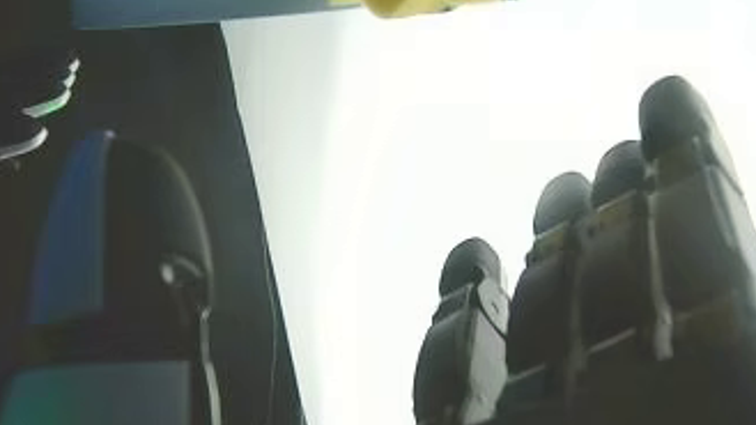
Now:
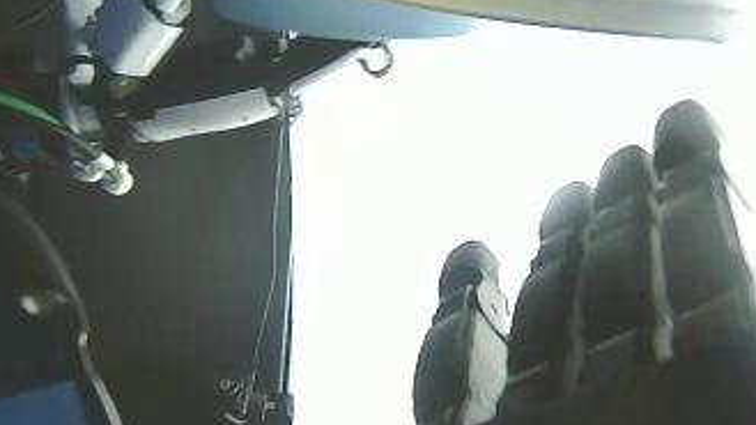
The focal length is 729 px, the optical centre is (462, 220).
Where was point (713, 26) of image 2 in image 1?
out of view
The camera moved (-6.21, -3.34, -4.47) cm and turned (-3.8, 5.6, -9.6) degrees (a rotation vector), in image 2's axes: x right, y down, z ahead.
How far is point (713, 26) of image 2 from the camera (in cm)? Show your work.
Same point in image 1: out of view, so can't triangulate
Estimated depth ≈ 25.0 cm
